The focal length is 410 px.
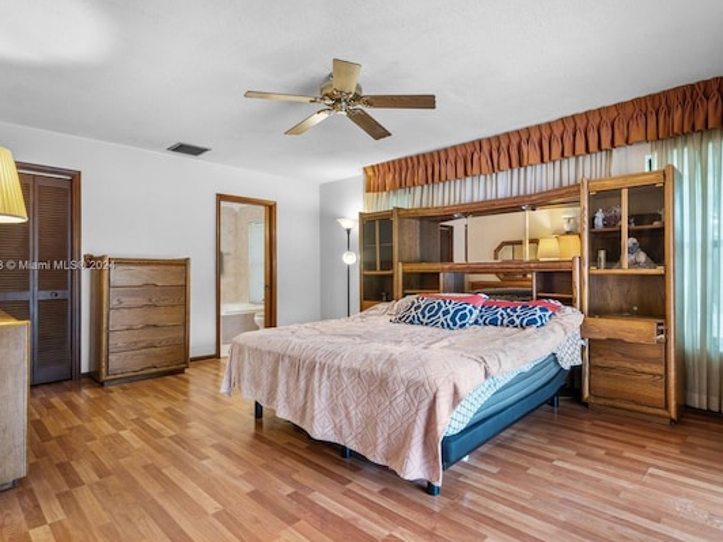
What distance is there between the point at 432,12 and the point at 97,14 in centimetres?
171

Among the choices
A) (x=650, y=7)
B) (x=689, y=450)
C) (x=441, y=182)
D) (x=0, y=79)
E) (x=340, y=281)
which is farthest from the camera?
(x=340, y=281)

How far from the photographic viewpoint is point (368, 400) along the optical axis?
2.06 metres

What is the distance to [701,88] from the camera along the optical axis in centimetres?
278

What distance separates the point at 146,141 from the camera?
4234 mm

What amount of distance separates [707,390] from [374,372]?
8.83 ft

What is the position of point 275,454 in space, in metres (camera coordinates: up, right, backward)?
(-1.07, -0.50, -2.43)

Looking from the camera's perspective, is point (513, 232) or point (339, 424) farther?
point (513, 232)

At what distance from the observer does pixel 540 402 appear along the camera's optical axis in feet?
9.13

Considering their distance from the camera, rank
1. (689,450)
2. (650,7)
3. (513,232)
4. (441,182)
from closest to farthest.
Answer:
1. (650,7)
2. (689,450)
3. (513,232)
4. (441,182)

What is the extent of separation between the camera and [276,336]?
9.18 ft

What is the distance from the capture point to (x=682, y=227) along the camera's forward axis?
3016mm

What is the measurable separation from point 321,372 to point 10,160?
6.20ft

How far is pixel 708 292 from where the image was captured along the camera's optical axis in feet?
9.58

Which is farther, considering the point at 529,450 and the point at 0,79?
the point at 0,79

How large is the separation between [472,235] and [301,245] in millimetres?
2715

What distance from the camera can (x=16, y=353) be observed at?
210 centimetres

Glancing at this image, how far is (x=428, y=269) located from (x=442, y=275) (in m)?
0.16

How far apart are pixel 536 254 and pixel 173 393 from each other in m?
3.46

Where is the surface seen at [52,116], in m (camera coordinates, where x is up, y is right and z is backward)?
(1.32, -2.62, -3.56)

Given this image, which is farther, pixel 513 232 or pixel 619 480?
pixel 513 232

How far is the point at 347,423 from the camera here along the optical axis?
2159 mm

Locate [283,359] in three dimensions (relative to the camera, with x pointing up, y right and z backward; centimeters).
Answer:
(-54, -48, -256)
